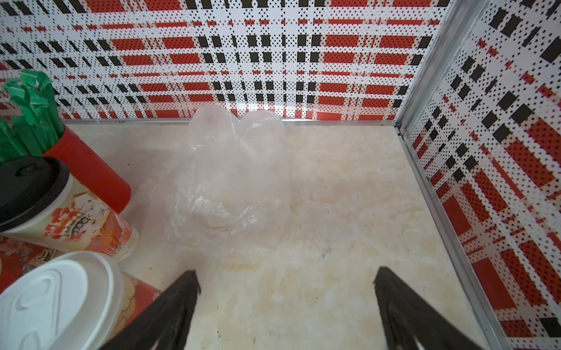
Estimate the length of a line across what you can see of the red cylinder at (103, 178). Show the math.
Actual span ≈ 14.8 cm
Edge pixels: (57, 142), (129, 199)
Span in pixels = √((129 − 57)² + (199 − 142)²) = 92 px
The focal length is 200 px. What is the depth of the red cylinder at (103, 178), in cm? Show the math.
Distance from the camera = focal length × actual span / span in pixels = 200 × 14.8 / 92 = 32.2 cm
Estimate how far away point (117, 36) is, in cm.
43.0
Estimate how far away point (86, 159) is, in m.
0.316
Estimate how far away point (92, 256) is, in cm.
16.8
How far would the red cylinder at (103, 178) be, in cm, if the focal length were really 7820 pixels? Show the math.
Distance from the camera = focal length × actual span / span in pixels = 7820 × 14.8 / 92 = 1258.0 cm
